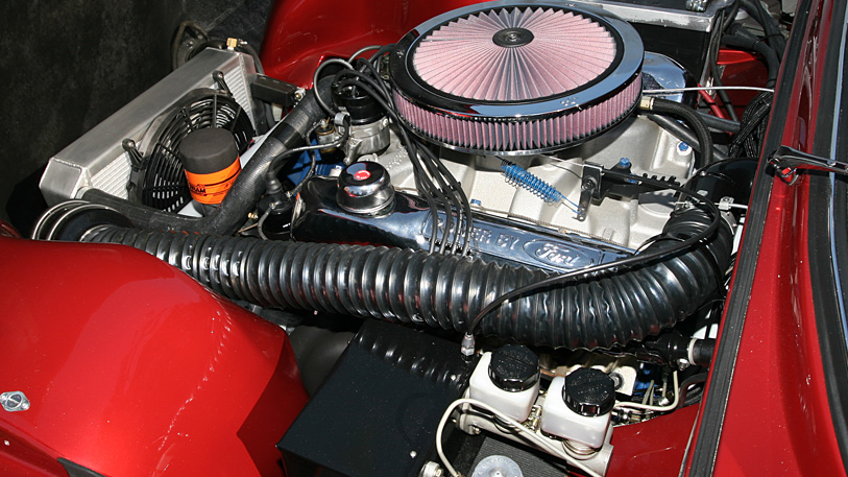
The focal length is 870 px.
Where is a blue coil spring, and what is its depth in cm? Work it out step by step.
Position in the image: (532, 184)
Edge pixels: (501, 165), (561, 200)
Size in pixels = √((561 - 501)² + (200 - 165)²) = 69 px
Physical size ≈ 10.3 cm
Distance = focal length · physical size / size in pixels = 870 · 10.3 / 69 = 129.9 cm
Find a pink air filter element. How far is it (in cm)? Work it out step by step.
Position in the image: (516, 76)
Edge pixels: (394, 82), (638, 68)
Size in pixels = √((638 - 394)² + (82 - 68)²) = 244 px
Physical size ≈ 33.7 cm
Distance = focal length · physical size / size in pixels = 870 · 33.7 / 244 = 120.2 cm
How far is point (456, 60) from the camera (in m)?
1.24
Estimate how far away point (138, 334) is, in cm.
106.3
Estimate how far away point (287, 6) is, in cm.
179.3
